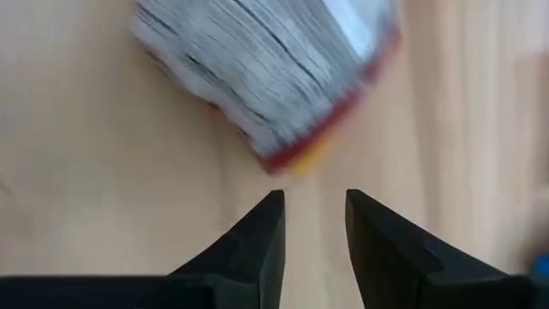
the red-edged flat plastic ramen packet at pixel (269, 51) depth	11.1 cm
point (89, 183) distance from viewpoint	13.0 cm
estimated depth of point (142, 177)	13.8 cm
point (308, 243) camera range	18.3 cm
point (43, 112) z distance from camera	11.9 cm
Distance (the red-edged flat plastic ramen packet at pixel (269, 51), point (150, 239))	9.0 cm
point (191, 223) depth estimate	15.1 cm
